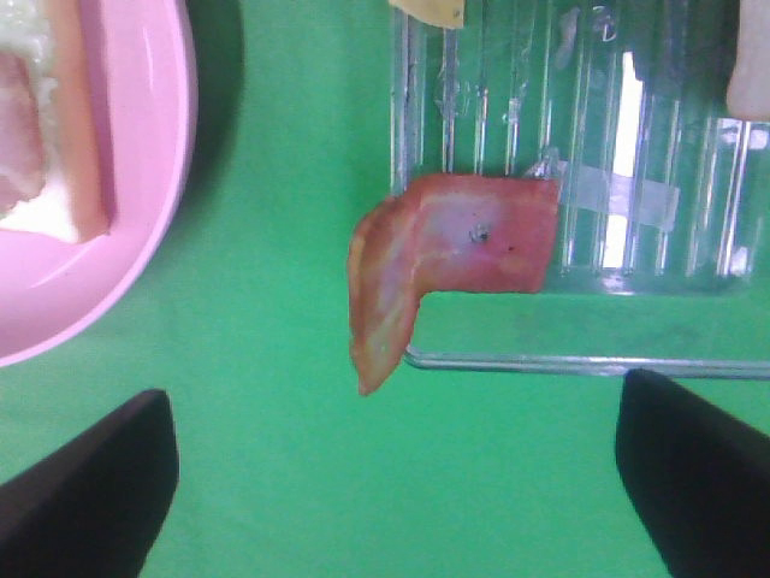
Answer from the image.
In this wrist-cam shot, is the plate @ (57, 288) on the left or the right side of the fingers?
left
Looking down the gripper's axis, how far ahead of the tips is the plate @ (57, 288) (cm)? A rough figure will do.
11 centimetres
